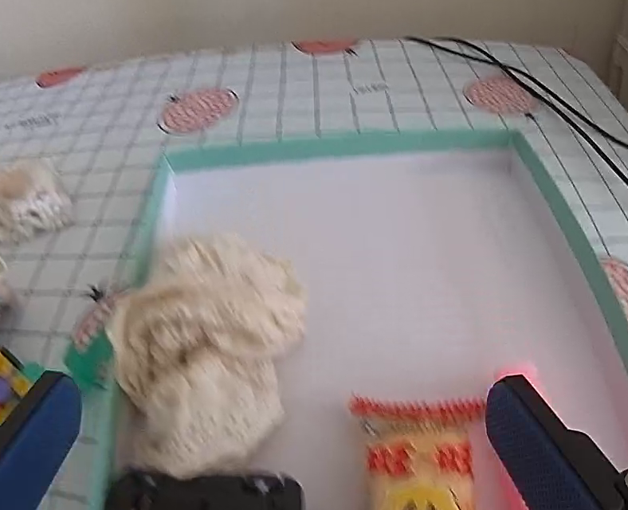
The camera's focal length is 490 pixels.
For this photo, is the point at x=508, y=231 or the point at x=583, y=449 closer to the camera? Answer: point at x=583, y=449
In this picture, how far from the camera is the point at x=126, y=83, in centimeters? Leave out the unit. Answer: 43.2
Tell me the distance from the camera to the point at x=244, y=448. (in centimeters) Leave out the unit. Answer: 17.4
Could you tell me how far apart the point at x=508, y=231 and the point at x=126, y=83 really are, in centimeters? Leave out the unit. Answer: 37.0
How far is the point at x=17, y=499 from me, looking through this camera, in centimeters? Leave out the unit. Answer: 6.6
Taking depth into account, what's the distance between the point at x=252, y=465 and the point at x=244, y=448, in centimeters? Leave out the unit. Answer: 2.2
In three-dimensional space, how far apart are the point at x=480, y=56 and the point at x=583, y=449, in centimeters? Leave out the unit. Answer: 43.4
Of the point at x=252, y=465 and the point at x=480, y=56, which has the smaller depth? Answer: point at x=252, y=465
